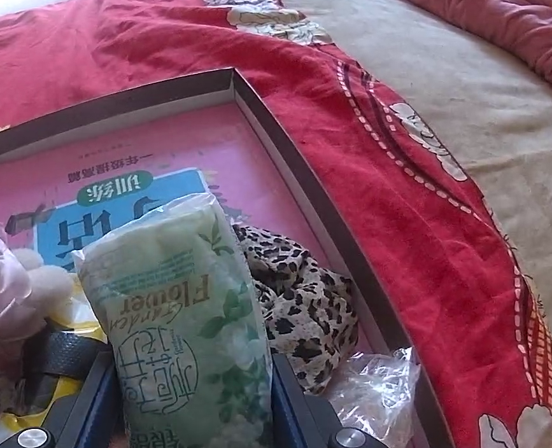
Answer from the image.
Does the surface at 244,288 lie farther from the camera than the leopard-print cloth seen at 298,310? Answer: no
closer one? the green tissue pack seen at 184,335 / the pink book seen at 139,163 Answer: the green tissue pack
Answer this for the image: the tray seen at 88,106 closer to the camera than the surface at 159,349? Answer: no
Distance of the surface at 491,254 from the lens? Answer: 9 inches
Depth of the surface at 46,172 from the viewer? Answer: 10 inches
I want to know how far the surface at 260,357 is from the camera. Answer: 4 inches
